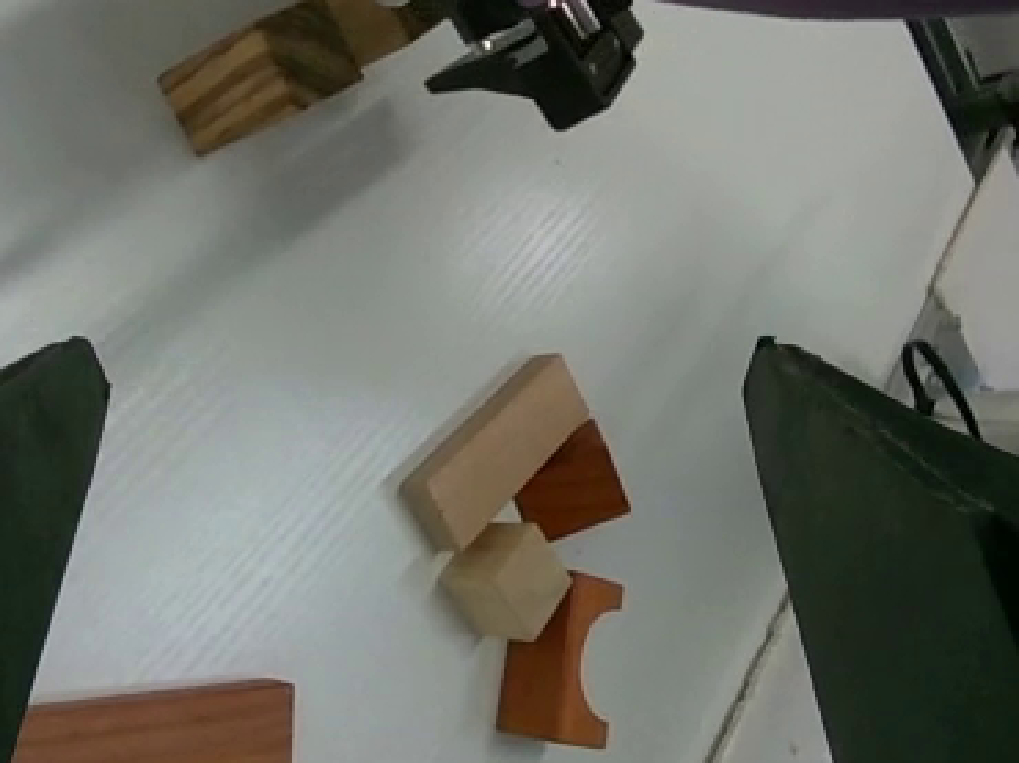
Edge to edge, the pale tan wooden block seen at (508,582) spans 4.1 centimetres.
